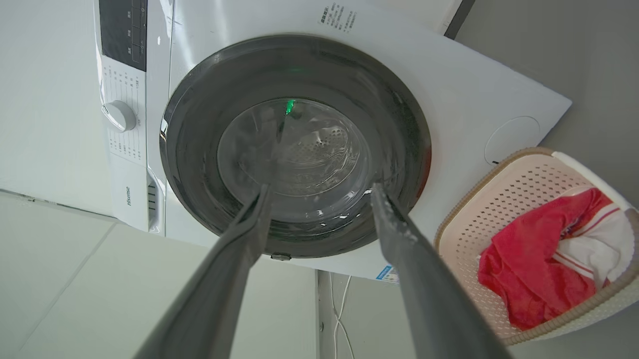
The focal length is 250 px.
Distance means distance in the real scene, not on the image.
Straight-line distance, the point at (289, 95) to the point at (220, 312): 0.368 m.
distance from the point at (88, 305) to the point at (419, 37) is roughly 1.570 m
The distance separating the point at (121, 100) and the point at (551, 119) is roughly 0.826 m.
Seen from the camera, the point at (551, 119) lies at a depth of 0.466 m.
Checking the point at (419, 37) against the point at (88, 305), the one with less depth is the point at (419, 37).
